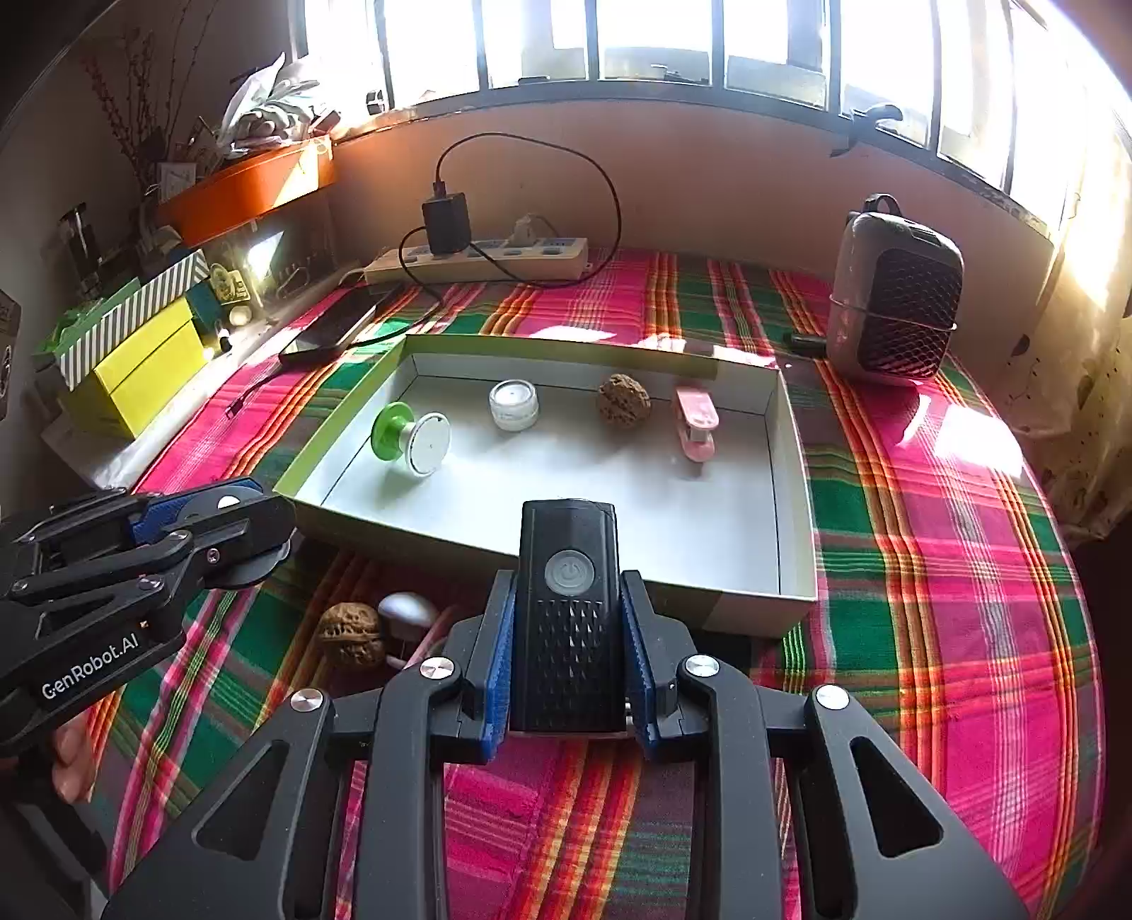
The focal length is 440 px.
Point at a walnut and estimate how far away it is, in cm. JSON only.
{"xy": [623, 400], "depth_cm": 22.7}
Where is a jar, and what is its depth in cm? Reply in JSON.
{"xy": [515, 405], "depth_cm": 23.7}
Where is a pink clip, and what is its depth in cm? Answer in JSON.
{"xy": [697, 422], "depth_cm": 20.9}
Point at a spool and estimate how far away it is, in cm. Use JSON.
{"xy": [411, 436], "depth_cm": 20.4}
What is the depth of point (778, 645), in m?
0.154
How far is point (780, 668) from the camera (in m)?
0.146
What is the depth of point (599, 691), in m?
0.093
